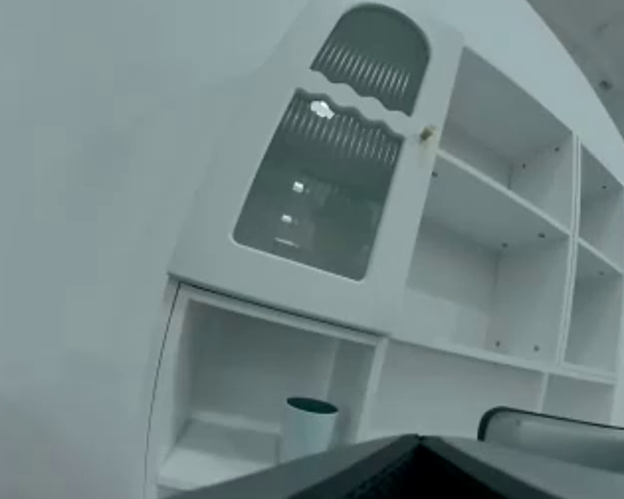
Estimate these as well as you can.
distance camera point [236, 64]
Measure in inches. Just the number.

26.2

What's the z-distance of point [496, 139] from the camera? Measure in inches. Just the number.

27.5

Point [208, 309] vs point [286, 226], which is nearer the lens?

point [286, 226]

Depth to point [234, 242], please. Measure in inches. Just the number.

14.7

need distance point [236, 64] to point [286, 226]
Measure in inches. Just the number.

19.6

